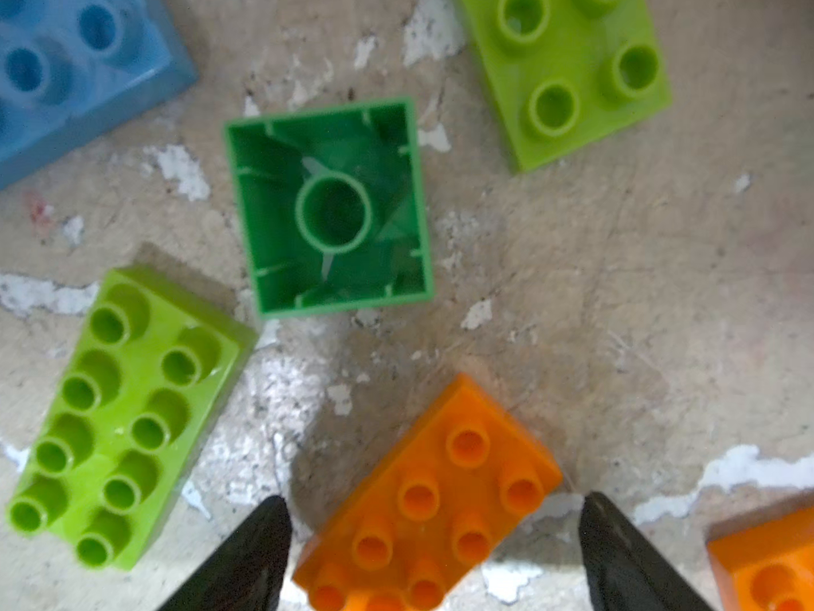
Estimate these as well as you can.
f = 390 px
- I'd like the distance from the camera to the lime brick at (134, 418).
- I'd say 3.2in.
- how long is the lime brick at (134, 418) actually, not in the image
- It comes to about 2.5in.
